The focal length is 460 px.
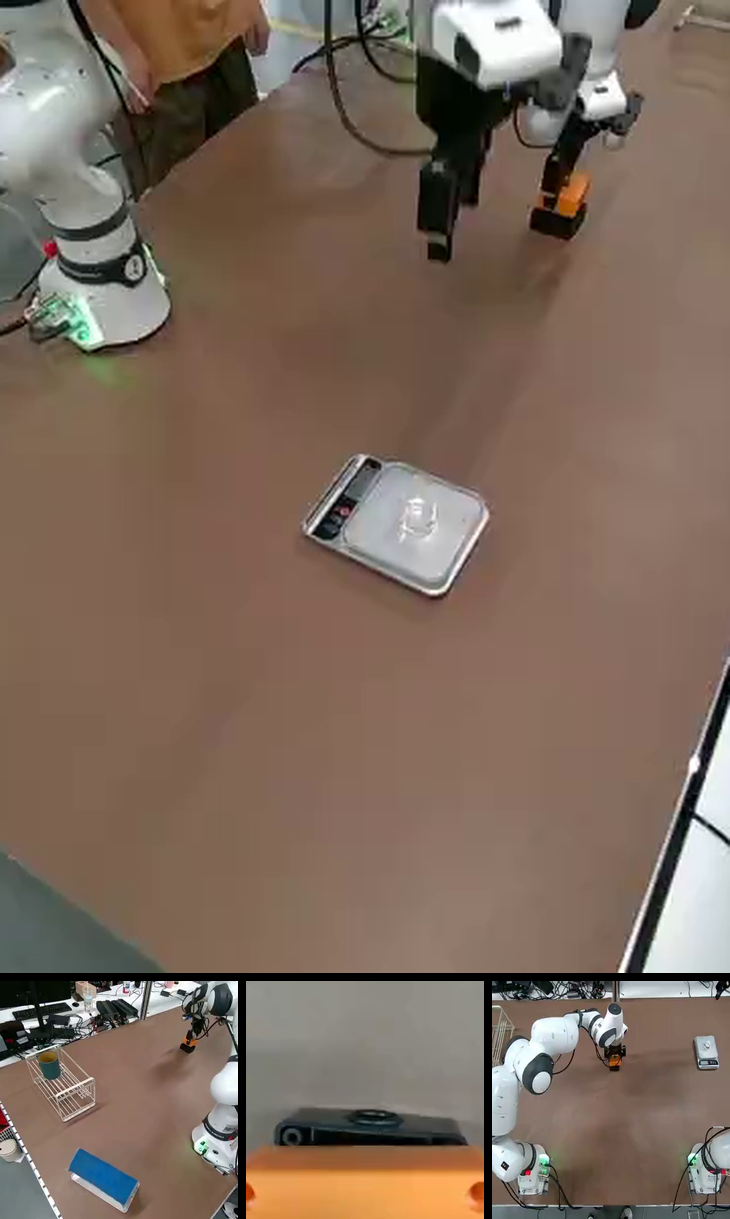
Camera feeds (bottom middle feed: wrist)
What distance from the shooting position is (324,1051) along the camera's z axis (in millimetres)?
193

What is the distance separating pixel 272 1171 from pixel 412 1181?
37 mm

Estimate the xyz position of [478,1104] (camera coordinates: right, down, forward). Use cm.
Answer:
(4.8, 0.2, 19.1)

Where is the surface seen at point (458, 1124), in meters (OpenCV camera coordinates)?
(0.040, 0.011, 0.192)

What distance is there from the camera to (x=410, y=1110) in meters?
0.194

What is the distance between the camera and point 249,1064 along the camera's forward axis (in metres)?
0.197

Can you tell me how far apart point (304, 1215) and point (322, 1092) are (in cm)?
8.1

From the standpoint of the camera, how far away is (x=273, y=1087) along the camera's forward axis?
197mm

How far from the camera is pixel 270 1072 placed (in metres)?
0.197

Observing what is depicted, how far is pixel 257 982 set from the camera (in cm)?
19.2

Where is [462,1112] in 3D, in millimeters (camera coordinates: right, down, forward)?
(41, 6, 192)

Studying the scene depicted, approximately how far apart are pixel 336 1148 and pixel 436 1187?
0.145 feet

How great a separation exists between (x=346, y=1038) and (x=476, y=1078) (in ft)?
0.185

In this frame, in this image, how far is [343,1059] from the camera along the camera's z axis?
0.193 metres

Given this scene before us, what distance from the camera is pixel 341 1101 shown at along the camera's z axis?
196 millimetres

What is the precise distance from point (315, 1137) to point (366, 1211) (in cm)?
5.2

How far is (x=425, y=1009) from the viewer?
0.615 ft
